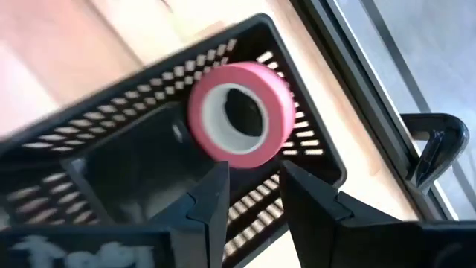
Q1. After mirroring the image left-to-right, is the black basket located at column 116, row 142 on the right or left side?
A1. right

Q2. If the black basket located at column 116, row 142 must leave the photo by the nearest side, which way does it travel, right or left?
A2. left

